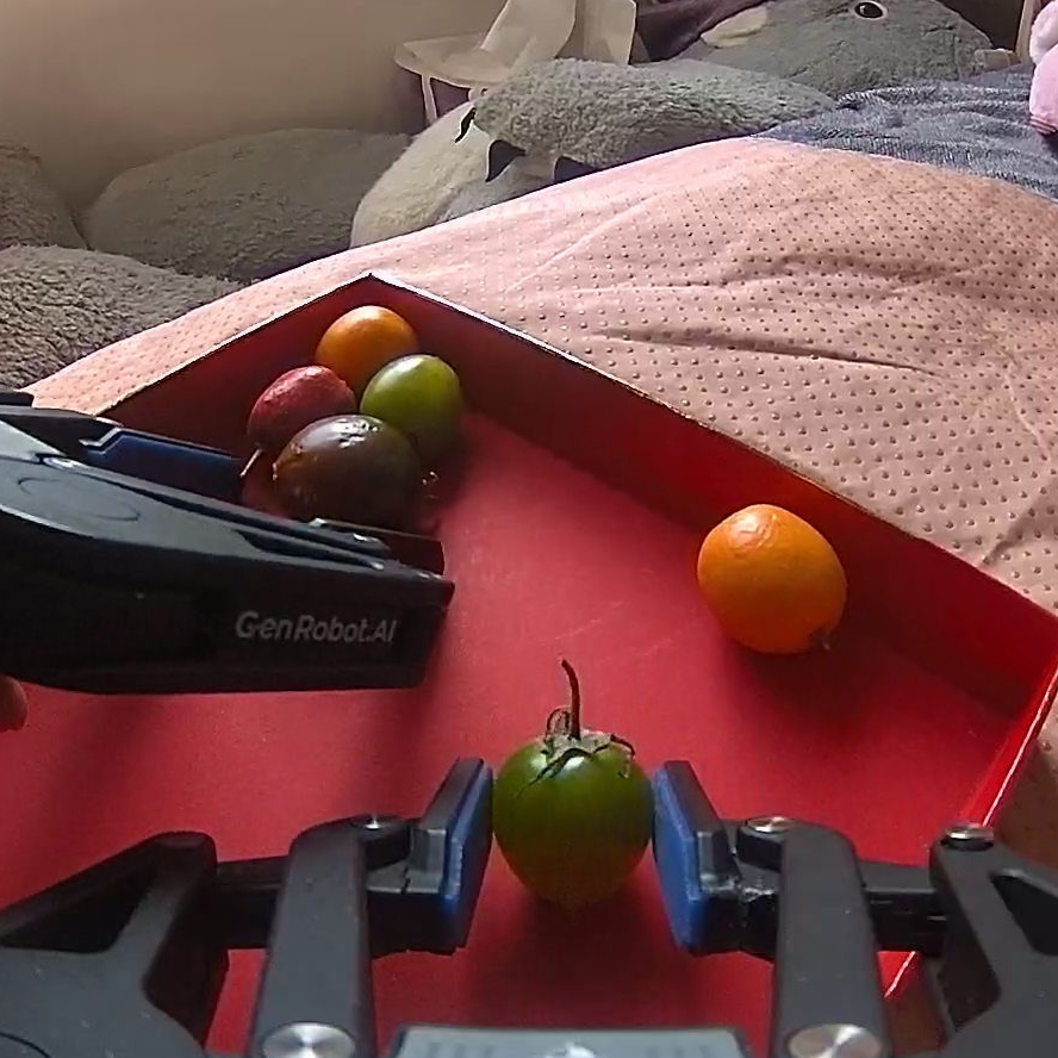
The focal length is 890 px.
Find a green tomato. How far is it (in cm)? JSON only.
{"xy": [571, 826], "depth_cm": 12.8}
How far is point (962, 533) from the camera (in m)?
0.240
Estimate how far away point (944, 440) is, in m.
0.261
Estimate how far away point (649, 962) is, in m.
0.159
